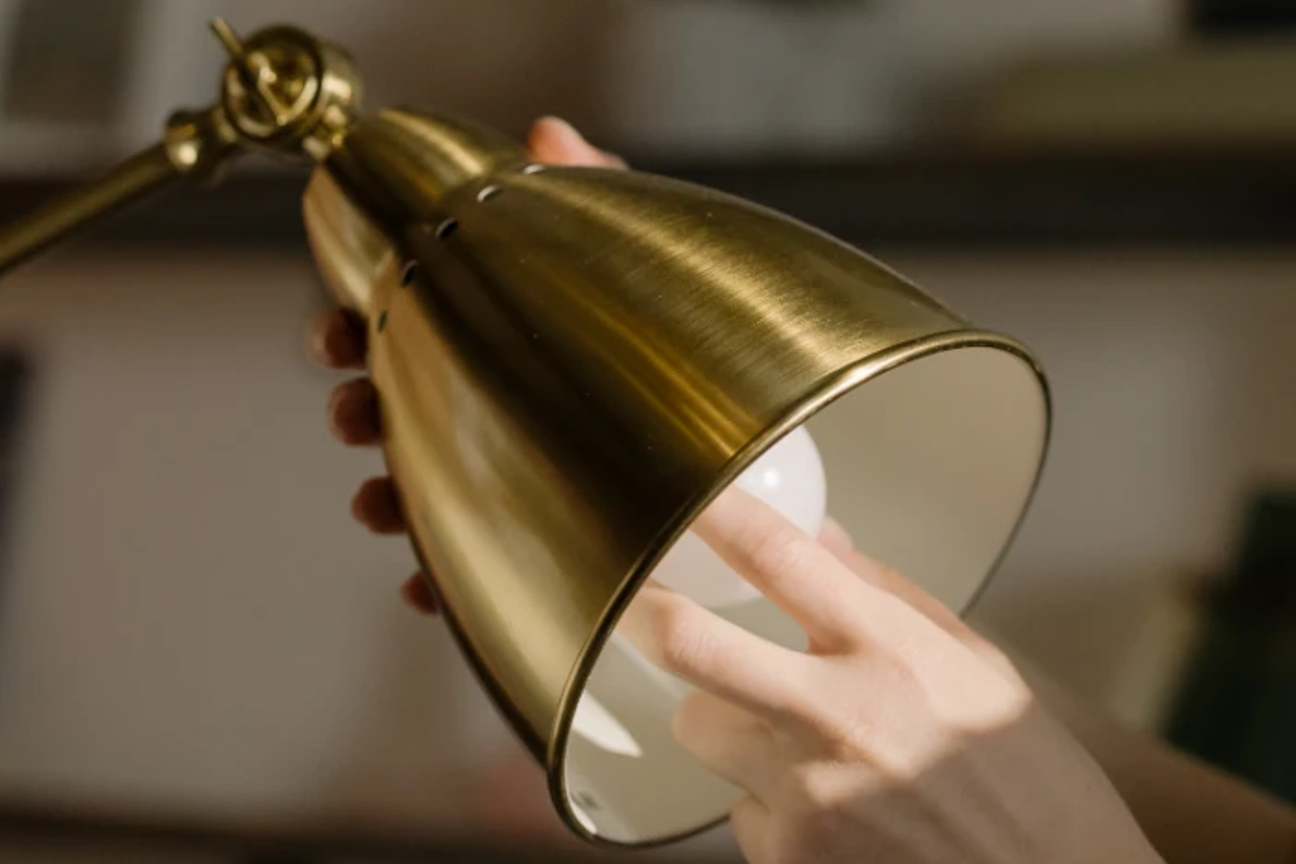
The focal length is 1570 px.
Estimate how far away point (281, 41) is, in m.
0.41
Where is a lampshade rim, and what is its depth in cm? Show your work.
Position in the image: (733, 473)
Edges: (545, 757), (996, 333)
Size in pixels = √((996 - 545)² + (757 - 333)²) = 619 px
True size ≈ 12.8 cm
Depth = focal length · true size / size in pixels = 1570 · 12.8 / 619 = 32.5 cm
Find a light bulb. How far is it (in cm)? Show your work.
Position in the image: (778, 492)
Edges: (684, 593), (818, 451)
Size in pixels = √((818 - 684)² + (593 - 451)²) = 195 px
True size ≈ 4.9 cm
Depth = focal length · true size / size in pixels = 1570 · 4.9 / 195 = 39.5 cm
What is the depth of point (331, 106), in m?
0.41
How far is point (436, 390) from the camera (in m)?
0.37
